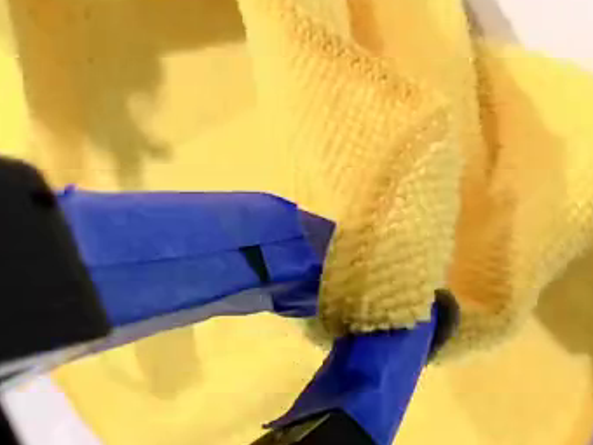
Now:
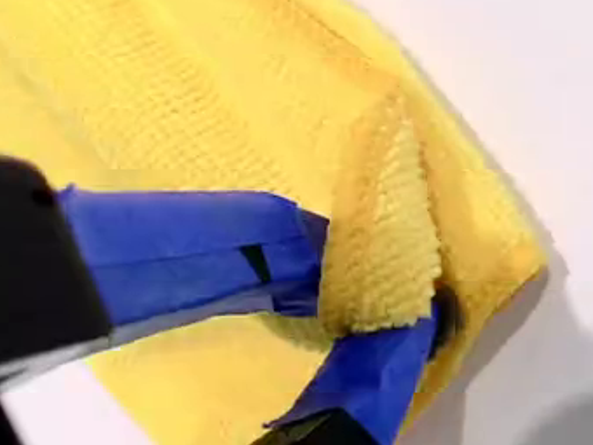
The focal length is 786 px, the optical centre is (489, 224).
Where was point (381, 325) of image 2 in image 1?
moved
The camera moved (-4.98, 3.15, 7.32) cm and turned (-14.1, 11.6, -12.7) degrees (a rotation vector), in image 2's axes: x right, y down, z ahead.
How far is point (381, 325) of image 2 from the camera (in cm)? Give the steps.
Same point in image 1: it moved, so can't triangulate
Depth by eye ~ 12.7 cm
